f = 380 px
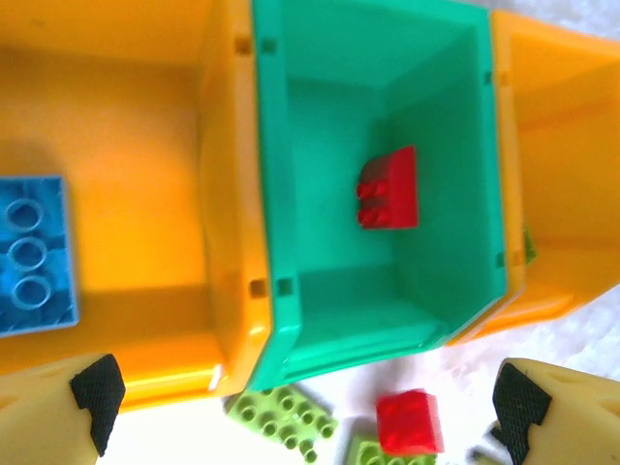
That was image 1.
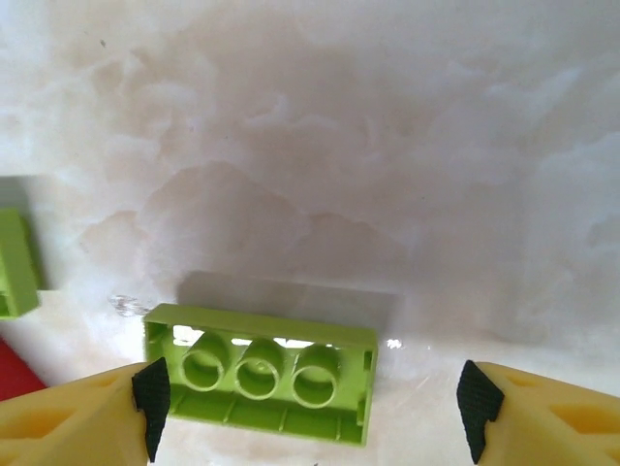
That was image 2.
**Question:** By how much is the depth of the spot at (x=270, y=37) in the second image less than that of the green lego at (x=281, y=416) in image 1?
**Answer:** 0.120 m.

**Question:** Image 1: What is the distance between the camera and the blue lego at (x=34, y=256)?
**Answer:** 0.158 m.

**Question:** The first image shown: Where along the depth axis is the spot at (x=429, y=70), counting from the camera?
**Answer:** 0.211 m.

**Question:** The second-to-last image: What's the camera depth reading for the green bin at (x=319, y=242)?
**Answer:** 0.232 m.

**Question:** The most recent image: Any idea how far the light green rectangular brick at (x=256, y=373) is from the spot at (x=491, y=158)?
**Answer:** 0.087 m.

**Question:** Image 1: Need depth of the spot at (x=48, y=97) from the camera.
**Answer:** 0.177 m.

